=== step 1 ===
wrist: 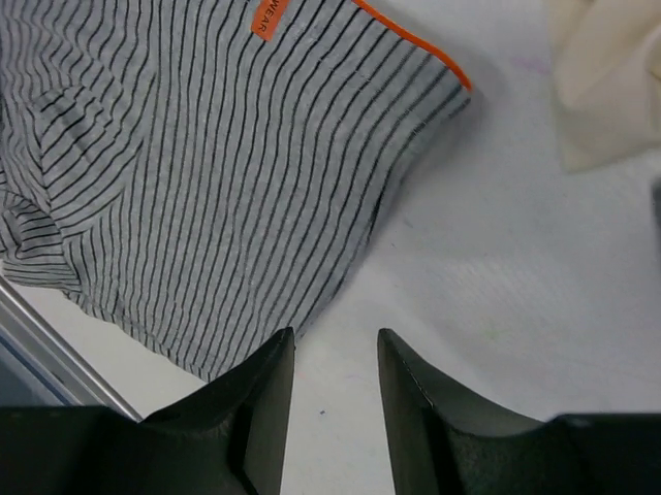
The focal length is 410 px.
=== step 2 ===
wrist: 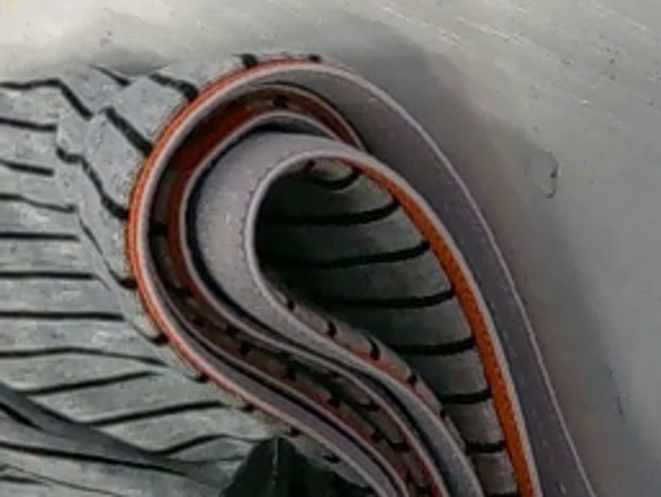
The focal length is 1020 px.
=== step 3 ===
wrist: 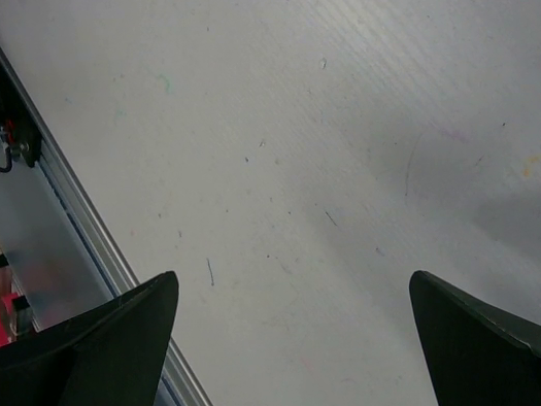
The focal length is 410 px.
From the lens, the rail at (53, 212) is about 58.5 cm away.
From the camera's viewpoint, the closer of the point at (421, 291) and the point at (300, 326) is the point at (421, 291).
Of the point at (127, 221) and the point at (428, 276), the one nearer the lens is the point at (428, 276).
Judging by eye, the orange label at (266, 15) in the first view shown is 15.6 cm from the camera.
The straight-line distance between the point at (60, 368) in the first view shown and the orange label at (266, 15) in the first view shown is 33.7 cm.
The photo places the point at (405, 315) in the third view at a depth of 20.9 cm.
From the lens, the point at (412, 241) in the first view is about 17.5 cm away.
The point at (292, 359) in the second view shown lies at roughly 11.9 cm from the camera.
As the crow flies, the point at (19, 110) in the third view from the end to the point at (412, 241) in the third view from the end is 22.9 cm.
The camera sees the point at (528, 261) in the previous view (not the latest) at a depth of 11.8 cm.
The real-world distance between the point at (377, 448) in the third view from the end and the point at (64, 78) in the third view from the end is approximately 26.6 cm.
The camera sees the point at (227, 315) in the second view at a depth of 11.5 cm.
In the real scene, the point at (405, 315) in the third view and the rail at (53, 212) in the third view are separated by 53.3 cm, point to point.
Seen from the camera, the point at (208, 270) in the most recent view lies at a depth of 33.9 cm.
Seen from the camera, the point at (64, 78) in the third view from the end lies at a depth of 20.6 cm.
